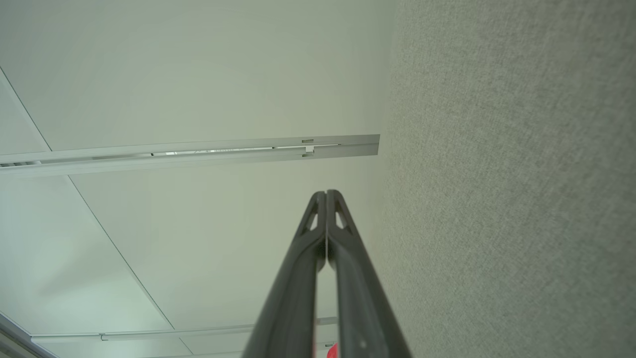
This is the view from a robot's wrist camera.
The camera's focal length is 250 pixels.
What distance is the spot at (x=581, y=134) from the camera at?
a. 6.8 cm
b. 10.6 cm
b. 10.6 cm
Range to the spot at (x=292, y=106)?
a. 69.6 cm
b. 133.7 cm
a. 69.6 cm
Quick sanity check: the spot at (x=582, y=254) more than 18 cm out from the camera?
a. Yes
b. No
b. No
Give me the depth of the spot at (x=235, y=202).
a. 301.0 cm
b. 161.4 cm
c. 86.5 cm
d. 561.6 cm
c. 86.5 cm
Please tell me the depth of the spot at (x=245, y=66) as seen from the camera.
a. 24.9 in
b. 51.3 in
a. 24.9 in
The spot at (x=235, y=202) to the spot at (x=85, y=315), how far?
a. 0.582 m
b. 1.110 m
b. 1.110 m
